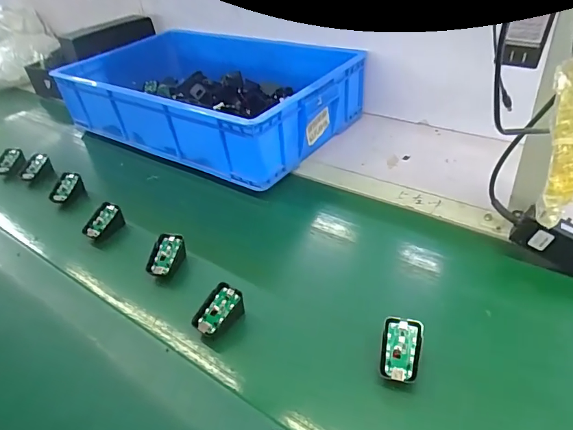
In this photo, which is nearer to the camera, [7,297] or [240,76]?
[7,297]

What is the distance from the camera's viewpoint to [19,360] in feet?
1.915

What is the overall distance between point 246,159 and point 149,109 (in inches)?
9.57

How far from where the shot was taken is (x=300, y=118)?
2.654 ft

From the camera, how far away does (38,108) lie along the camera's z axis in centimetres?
143.3

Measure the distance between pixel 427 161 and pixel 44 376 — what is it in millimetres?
708

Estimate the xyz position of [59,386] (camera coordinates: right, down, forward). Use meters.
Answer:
(-0.289, 0.218, 0.546)

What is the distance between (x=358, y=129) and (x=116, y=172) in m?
0.541

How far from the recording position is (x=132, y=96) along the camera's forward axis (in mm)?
866

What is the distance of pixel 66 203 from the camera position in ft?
2.812

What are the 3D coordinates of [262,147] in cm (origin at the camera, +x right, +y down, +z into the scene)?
(-4.1, -11.7, 74.1)

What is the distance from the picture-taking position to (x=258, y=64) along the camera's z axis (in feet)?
3.736

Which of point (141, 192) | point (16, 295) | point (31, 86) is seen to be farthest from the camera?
point (31, 86)

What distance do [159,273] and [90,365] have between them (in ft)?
0.499

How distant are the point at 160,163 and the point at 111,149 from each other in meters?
0.161

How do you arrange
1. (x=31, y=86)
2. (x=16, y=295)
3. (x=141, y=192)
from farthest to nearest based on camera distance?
(x=31, y=86), (x=141, y=192), (x=16, y=295)

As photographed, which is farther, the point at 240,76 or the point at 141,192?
the point at 240,76

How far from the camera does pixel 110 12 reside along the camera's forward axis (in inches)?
57.15

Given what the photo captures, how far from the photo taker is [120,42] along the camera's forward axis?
120.6cm

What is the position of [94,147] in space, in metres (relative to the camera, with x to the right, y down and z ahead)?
(-0.454, -0.159, 1.014)

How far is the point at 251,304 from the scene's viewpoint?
63.8cm

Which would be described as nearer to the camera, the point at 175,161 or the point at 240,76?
the point at 175,161

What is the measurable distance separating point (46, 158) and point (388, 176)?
74.4 cm
